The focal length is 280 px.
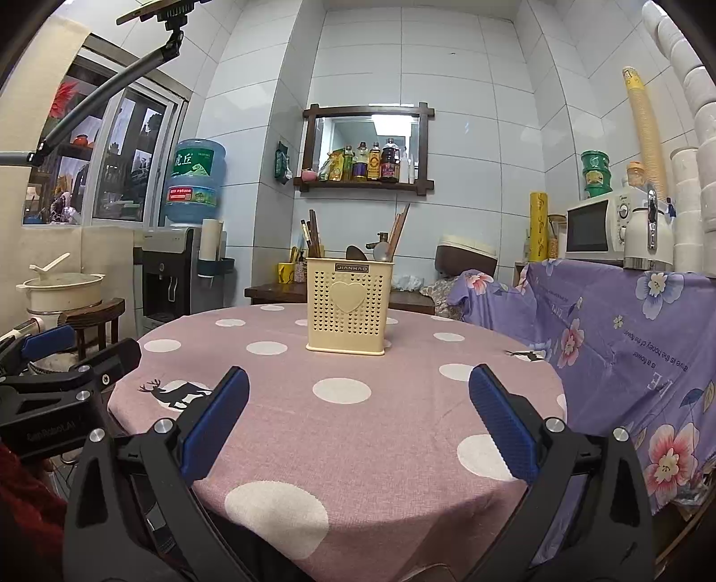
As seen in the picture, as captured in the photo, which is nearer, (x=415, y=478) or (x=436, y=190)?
(x=415, y=478)

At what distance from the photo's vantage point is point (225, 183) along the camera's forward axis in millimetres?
1178

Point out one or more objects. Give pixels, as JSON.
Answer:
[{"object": "microwave", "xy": [599, 226]}, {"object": "purple flowered cloth", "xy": [626, 322]}]

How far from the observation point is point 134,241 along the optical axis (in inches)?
37.08

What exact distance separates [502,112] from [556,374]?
5.361ft

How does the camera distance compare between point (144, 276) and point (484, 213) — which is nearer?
point (144, 276)

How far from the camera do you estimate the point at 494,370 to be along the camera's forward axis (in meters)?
0.394

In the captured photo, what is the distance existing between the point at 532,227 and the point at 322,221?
114.6cm

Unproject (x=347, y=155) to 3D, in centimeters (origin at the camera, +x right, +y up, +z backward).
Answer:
(-6.6, 73.5, -138.6)

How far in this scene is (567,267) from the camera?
81.1 cm

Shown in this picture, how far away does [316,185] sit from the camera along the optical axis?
146.1cm

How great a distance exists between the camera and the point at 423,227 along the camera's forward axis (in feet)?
4.739

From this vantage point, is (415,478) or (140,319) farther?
(140,319)

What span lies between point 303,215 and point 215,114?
32.48 inches

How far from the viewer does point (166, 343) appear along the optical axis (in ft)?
1.288

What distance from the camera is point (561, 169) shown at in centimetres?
106.1

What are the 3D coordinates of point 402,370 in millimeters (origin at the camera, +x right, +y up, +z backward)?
(64, -122, -396)

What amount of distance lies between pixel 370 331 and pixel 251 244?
0.932 m
